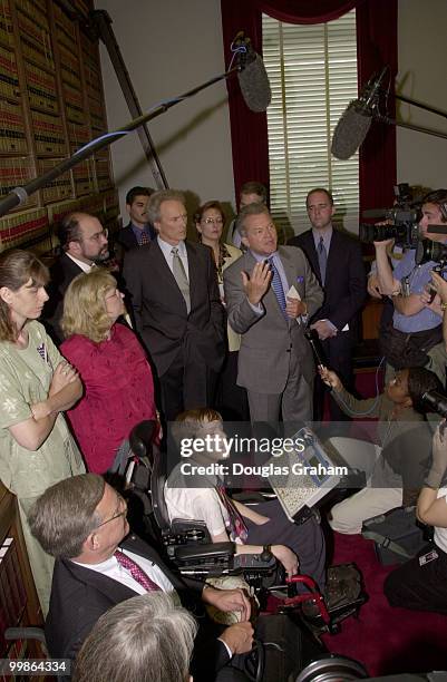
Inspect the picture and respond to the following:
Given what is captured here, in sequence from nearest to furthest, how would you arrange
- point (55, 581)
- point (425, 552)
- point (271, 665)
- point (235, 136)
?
point (55, 581), point (271, 665), point (425, 552), point (235, 136)

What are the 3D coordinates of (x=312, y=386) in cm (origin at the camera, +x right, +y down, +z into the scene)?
(51, 26, 302)

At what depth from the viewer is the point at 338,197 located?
581 cm

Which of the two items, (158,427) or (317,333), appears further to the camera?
(317,333)

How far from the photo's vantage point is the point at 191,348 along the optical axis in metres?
2.90

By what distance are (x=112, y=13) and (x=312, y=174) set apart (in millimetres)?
2537

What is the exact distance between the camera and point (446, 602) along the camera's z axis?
2.02 metres

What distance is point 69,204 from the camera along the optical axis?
3350 mm

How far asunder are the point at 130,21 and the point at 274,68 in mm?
1489

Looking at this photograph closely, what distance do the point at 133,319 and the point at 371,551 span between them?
1.66 metres

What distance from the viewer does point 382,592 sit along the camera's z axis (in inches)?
91.3

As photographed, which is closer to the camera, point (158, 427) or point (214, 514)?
point (214, 514)

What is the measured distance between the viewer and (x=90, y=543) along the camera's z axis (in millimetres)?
1305

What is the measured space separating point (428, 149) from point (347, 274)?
321cm

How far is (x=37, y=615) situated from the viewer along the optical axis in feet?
6.69

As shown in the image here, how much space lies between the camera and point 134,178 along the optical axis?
18.2ft

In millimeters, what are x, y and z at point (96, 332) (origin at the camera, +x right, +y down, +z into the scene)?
(-508, -33, 2129)

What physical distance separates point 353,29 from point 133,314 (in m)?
4.32

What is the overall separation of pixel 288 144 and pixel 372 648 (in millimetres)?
4857

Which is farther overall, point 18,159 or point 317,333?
point 317,333

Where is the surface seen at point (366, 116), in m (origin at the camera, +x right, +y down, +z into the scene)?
(0.67, -1.05, 2.48)

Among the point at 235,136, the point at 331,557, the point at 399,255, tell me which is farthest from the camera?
the point at 235,136

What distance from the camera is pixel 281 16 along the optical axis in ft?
16.5
